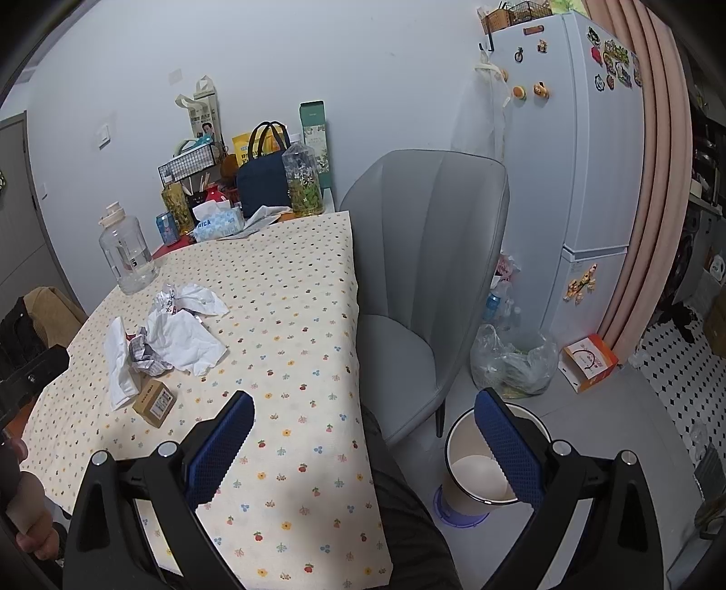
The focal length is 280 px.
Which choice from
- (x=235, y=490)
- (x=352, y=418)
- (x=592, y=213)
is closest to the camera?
(x=235, y=490)

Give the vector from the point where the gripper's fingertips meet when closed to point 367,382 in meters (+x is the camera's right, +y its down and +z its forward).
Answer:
(0.009, 0.127, 0.500)

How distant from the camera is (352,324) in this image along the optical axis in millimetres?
370

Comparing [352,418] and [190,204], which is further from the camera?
[190,204]

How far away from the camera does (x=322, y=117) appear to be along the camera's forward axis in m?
0.835

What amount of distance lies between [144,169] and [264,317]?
1183 millimetres

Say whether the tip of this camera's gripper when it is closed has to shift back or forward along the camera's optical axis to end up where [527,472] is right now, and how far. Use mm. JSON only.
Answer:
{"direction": "back", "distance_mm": 67}

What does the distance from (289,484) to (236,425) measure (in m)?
0.140

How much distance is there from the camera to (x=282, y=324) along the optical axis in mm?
355

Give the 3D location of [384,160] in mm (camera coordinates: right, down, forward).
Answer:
(56, -406, 676)

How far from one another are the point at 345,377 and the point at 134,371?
27.8 centimetres

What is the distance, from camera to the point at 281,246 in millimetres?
566

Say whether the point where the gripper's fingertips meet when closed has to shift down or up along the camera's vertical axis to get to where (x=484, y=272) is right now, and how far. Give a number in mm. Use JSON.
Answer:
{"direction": "up", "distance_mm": 101}

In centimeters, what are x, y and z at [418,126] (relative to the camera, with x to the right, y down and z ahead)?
(22.4, -75.6, 94.6)

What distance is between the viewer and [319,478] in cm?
19.5

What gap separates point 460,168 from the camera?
0.520 m

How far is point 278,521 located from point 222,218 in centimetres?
72.4

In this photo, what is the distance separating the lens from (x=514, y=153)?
85.3cm

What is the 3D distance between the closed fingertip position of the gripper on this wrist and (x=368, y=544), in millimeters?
150

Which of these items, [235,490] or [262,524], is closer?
[262,524]

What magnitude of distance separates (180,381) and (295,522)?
8.95 inches

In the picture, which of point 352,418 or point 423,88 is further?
point 423,88

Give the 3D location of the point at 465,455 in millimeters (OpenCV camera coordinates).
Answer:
(285, 405, 670)

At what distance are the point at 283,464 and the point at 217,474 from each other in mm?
155

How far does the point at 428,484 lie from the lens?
0.785 m

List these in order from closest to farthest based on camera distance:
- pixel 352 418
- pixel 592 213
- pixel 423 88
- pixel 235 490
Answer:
pixel 235 490 < pixel 352 418 < pixel 592 213 < pixel 423 88

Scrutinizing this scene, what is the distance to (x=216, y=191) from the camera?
0.730 meters
